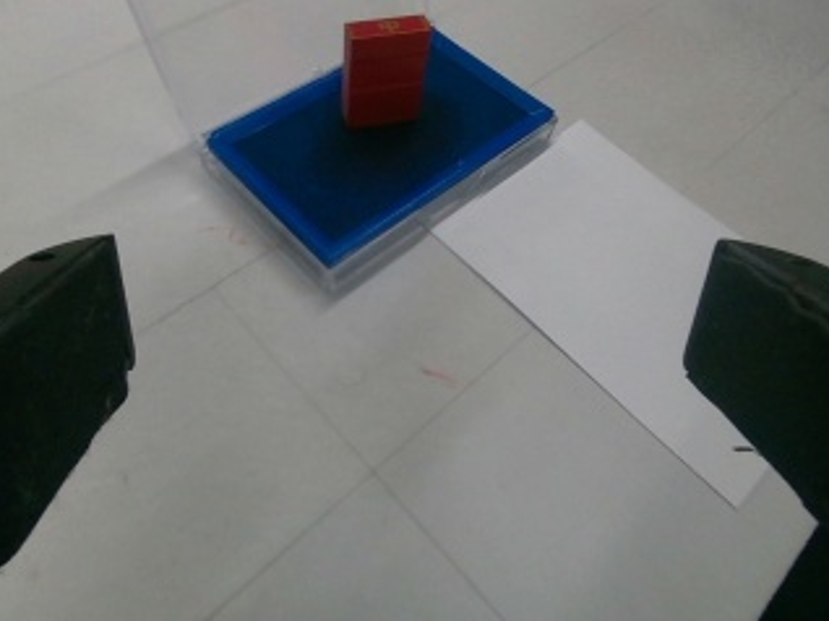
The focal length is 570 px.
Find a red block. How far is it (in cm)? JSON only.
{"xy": [387, 71], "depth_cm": 22.1}
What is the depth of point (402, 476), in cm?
18.2
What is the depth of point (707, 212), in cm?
25.0
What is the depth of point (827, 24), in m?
0.335
